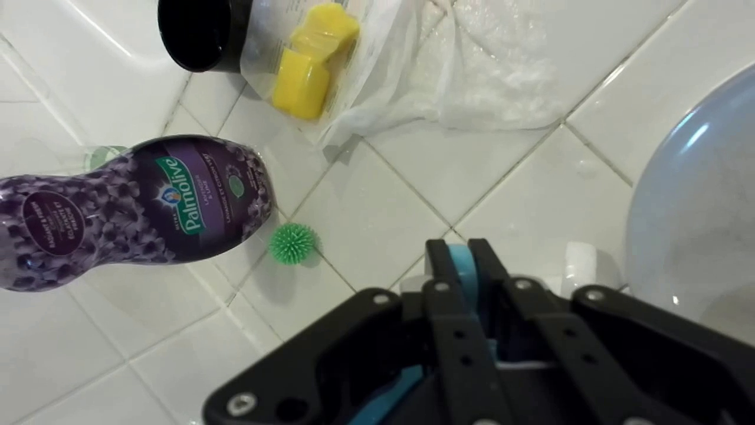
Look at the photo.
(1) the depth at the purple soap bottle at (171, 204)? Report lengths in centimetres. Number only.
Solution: 31.4
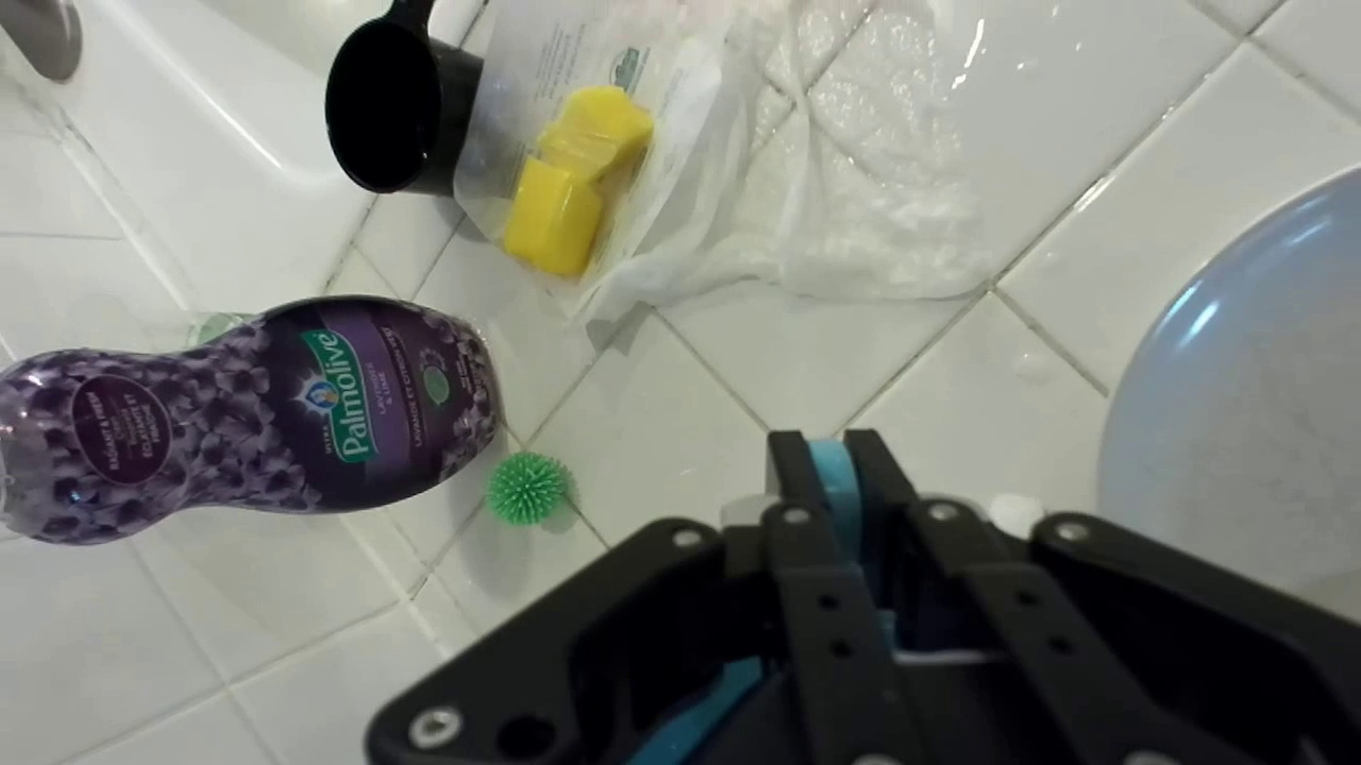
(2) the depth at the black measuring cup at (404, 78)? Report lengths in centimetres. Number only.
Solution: 37.3
